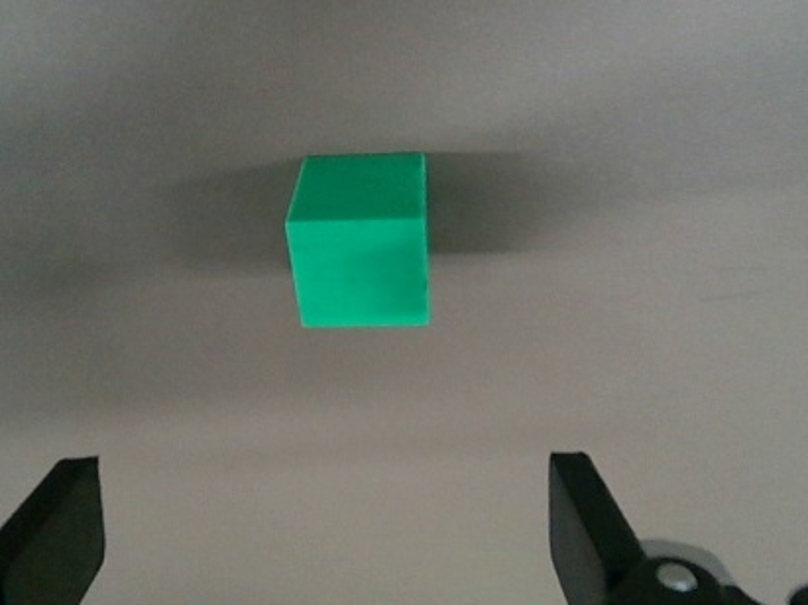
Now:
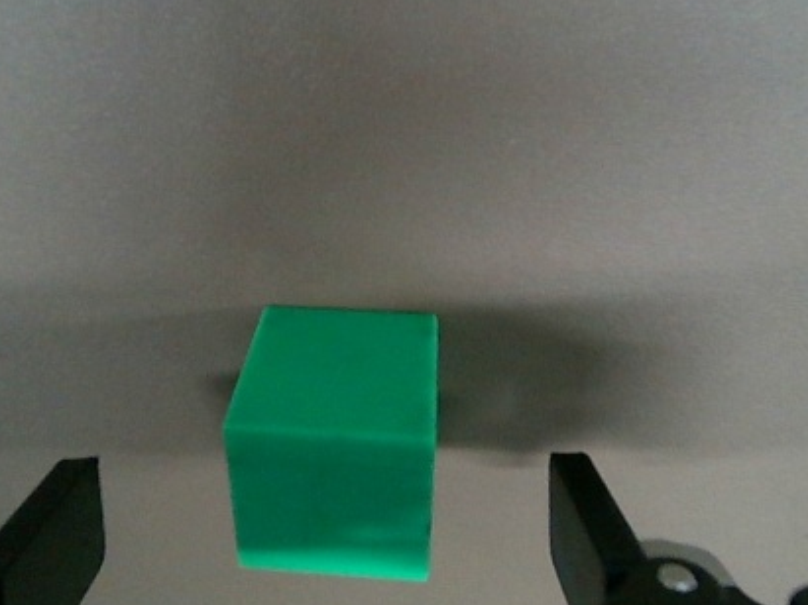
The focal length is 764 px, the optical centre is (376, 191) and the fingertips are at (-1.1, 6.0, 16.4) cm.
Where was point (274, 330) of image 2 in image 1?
[312, 168]
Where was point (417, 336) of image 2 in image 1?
[412, 166]
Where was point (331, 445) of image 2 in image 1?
[360, 229]
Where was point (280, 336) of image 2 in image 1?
[316, 170]
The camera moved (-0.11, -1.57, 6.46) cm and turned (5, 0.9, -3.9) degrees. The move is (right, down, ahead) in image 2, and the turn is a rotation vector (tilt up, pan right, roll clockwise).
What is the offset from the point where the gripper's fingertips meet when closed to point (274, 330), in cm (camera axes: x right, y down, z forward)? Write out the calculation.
Same point in image 1: (312, 168)
Lens distortion: small
Without the rotation = (312, 168) rotated by (-5, -0.9, 3.9) degrees = (299, 230)
Disparity in y = 230 - 330 = -100 px
Pixels from centre = 230 - 191 = 39 px
Depth = (focal length · move down - pixels from centre · move ahead) / disparity = (764 · (-1.57) - 39 · 6.46) / (-100) = (-1199.48 - 251.94) / (-100) = -1451.42 / (-100) = 14.5 cm
Right of the camera = (x - centre x) · depth / focal length = (274 - 376) · 14.5 / 764 = -1.9 cm
Down from the camera = (y - centre y) · depth / focal length = (330 - 191) · 14.5 / 764 = 2.6 cm
From the fingertips = (right, down, depth) - fingertips = (-1.9, 2.6, 14.5) - (-1.1, 6.0, 16.4) = (-0.8, -3.4, -1.9) cm
Between the fingers? no
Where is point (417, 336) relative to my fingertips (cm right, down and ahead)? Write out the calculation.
Same point in image 1: (412, 166)
Lens distortion: small
Without the rotation = (412, 166) rotated by (-5, -0.9, 3.9) degrees = (399, 235)
Disparity in y = 235 - 336 = -101 px
Pixels from centre = 235 - 191 = 44 px
Depth = (focal length · move down - pixels from centre · move ahead) / disparity = (764 · (-1.57) - 44 · 6.46) / (-101) = (-1199.48 - 284.24) / (-101) = -1483.72 / (-101) = 14.7 cm
Right of the camera = (x - centre x) · depth / focal length = (417 - 376) · 14.7 / 764 = 0.8 cm
Down from the camera = (y - centre y) · depth / focal length = (336 - 191) · 14.7 / 764 = 2.8 cm
From the fingertips = (right, down, depth) - fingertips = (0.8, 2.8, 14.7) - (-1.1, 6.0, 16.4) = (1.9, -3.2, -1.7) cm
Between the fingers? no
